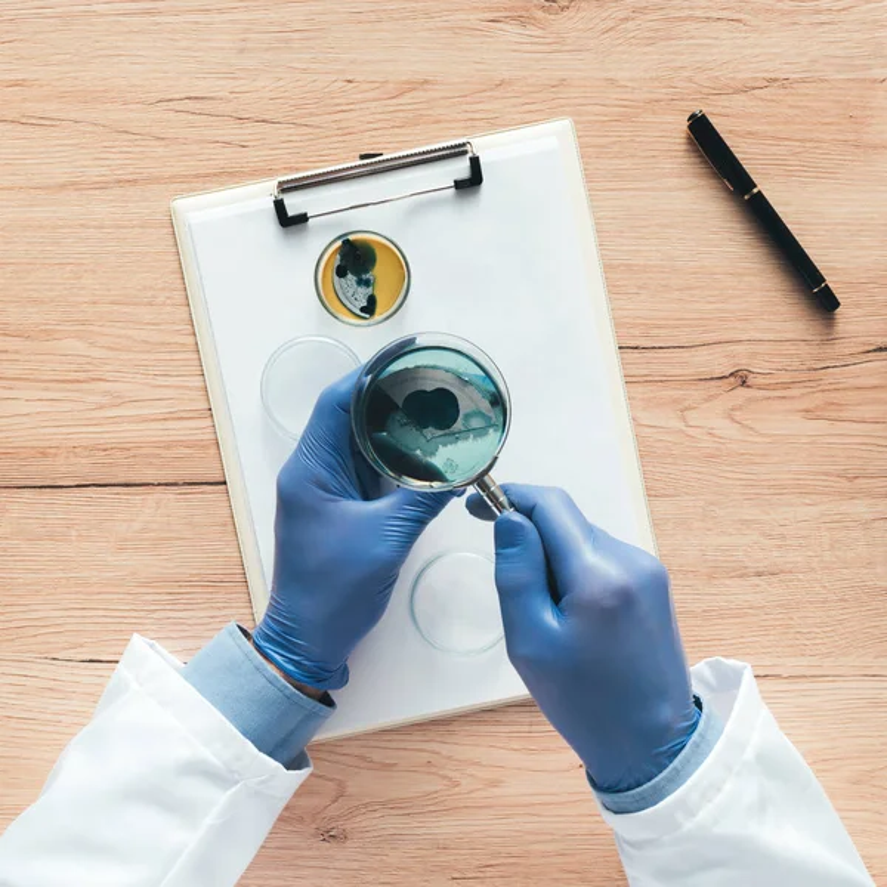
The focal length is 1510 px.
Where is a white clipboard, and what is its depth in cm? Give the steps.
Location: (460, 289)
Endpoints: (402, 155), (460, 710)
Size in the image = √((460 - 402)² + (710 - 155)²) = 558 px
Actual size ≈ 30.8 cm
Distance from the camera = focal length × actual size / size in the image = 1510 × 30.8 / 558 = 83.3 cm
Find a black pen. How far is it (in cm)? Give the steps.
Location: (759, 206)
Endpoints: (691, 114), (837, 309)
Size in the image = √((837 - 691)² + (309 - 114)²) = 244 px
Actual size ≈ 13.6 cm
Distance from the camera = focal length × actual size / size in the image = 1510 × 13.6 / 244 = 84.2 cm
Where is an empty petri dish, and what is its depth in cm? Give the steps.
Location: (302, 379)
Endpoints: (271, 423), (333, 339)
Size in the image = √((333 - 271)² + (423 - 339)²) = 104 px
Actual size ≈ 5.8 cm
Distance from the camera = focal length × actual size / size in the image = 1510 × 5.8 / 104 = 84.2 cm
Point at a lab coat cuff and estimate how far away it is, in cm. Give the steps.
Location: (719, 762)
Endpoints: (649, 840), (751, 671)
Size in the image = √((751 - 649)² + (840 - 671)²) = 197 px
Actual size ≈ 10.1 cm
Distance from the camera = focal length × actual size / size in the image = 1510 × 10.1 / 197 = 77.4 cm
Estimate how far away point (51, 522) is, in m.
0.844
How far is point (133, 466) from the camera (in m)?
0.842
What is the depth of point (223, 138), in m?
0.837
